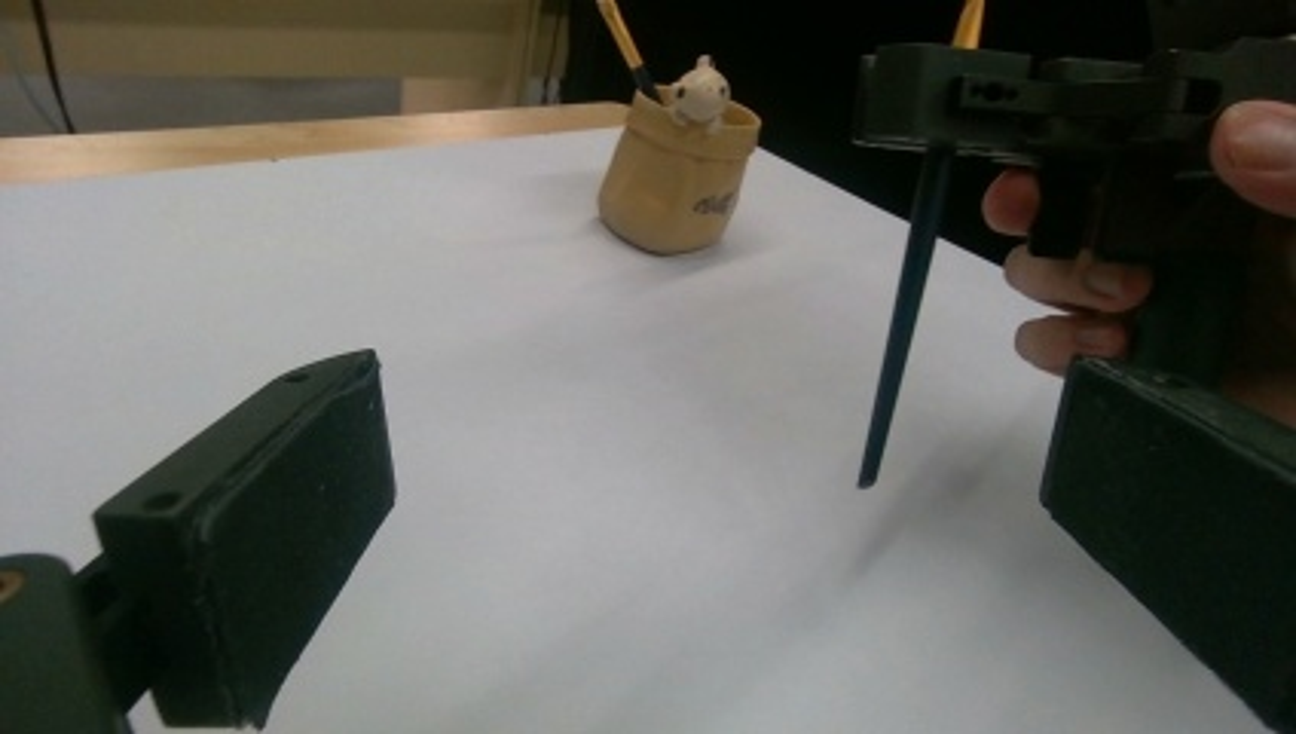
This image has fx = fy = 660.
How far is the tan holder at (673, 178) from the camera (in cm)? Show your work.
Physical size ≈ 7.3 cm
Edge pixels: (616, 151), (737, 192)
Apparent size = √((737 - 616)² + (192 - 151)²) = 128 px
Depth = focal length × physical size / apparent size = 660 × 7.3 / 128 = 37.6 cm
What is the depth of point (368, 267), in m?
0.300
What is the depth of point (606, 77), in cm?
139.9
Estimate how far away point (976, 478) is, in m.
0.285
